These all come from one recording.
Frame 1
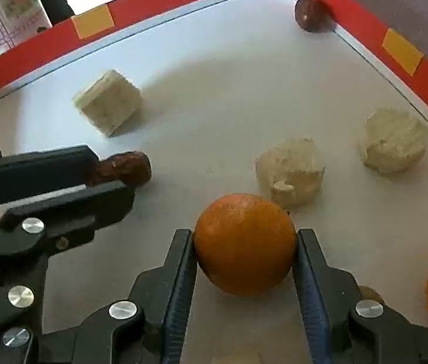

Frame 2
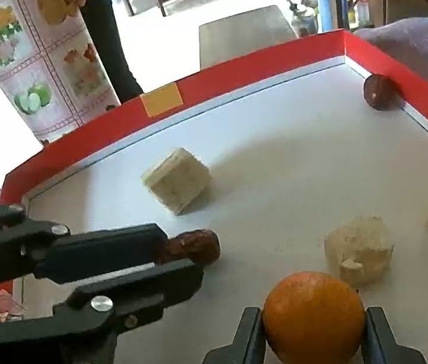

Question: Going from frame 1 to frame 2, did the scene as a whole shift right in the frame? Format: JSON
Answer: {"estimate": "yes"}

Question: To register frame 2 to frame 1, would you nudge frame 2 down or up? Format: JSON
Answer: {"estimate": "up"}

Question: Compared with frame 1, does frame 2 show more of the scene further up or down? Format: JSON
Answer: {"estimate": "up"}

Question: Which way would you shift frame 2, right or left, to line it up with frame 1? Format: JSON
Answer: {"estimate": "left"}

